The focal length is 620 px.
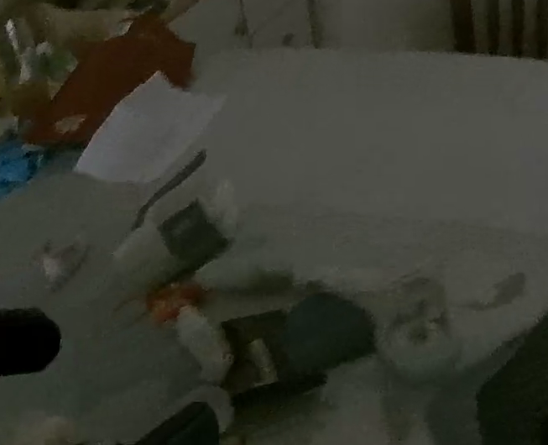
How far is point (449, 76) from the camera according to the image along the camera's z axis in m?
0.643

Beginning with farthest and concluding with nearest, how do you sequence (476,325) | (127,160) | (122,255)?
(127,160) → (122,255) → (476,325)

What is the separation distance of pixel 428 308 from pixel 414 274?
4.8 centimetres

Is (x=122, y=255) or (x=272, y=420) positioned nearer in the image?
(x=272, y=420)

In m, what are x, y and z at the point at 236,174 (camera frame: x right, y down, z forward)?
(-0.036, -0.045, 0.582)

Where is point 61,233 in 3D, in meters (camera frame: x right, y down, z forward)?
(-0.205, 0.008, 0.577)

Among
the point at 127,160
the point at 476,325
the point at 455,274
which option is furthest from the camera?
the point at 127,160

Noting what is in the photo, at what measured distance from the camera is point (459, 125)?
22.30 inches

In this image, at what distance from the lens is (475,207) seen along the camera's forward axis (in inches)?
18.49

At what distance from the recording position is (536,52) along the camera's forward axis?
4.058 ft

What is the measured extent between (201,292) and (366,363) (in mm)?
137

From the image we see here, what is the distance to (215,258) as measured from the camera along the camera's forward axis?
1.616 feet

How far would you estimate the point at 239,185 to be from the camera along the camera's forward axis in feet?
1.859

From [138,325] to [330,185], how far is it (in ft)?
0.656

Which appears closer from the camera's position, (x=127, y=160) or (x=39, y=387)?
(x=39, y=387)

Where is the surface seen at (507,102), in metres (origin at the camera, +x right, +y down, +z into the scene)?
(0.226, -0.121, 0.580)

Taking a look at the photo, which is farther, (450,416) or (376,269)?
(376,269)

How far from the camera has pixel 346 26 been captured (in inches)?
56.41

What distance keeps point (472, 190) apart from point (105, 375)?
0.316 m

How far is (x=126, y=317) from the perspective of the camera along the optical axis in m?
0.463

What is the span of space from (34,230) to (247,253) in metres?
0.245

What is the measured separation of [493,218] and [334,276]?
13.5 cm

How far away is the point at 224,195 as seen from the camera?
506mm
